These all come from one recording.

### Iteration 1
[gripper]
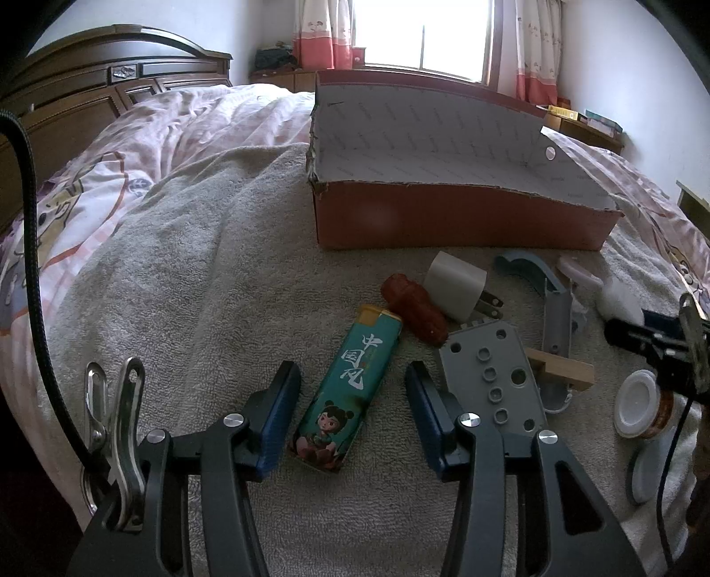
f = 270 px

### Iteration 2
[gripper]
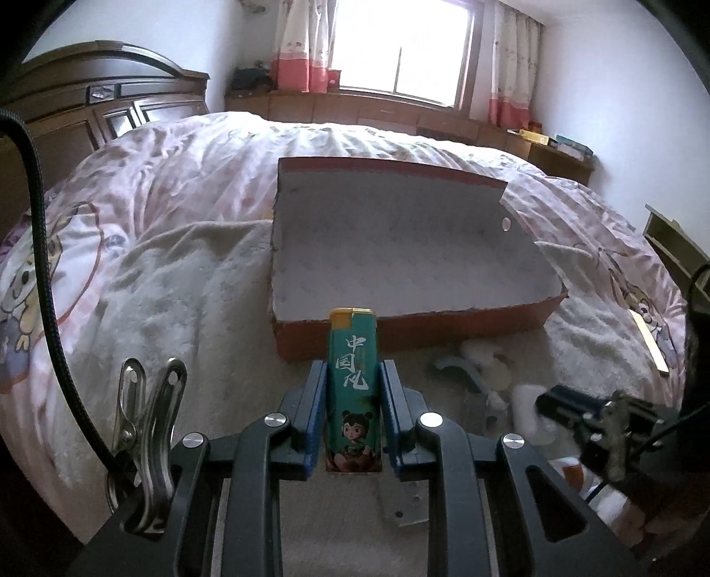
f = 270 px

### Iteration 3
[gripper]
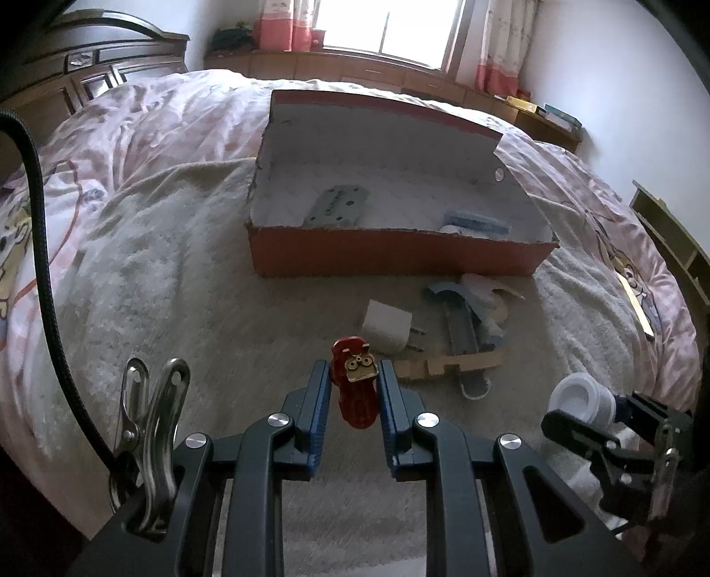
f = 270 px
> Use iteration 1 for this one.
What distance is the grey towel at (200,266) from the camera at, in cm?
15.0
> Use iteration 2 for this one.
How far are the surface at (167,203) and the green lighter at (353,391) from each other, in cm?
47.0
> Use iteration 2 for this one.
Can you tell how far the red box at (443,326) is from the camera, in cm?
19.4
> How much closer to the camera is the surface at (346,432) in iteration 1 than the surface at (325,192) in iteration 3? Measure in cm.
14.5
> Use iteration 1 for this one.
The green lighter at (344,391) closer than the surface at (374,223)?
Yes
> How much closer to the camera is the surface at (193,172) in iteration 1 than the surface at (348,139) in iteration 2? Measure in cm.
30.1
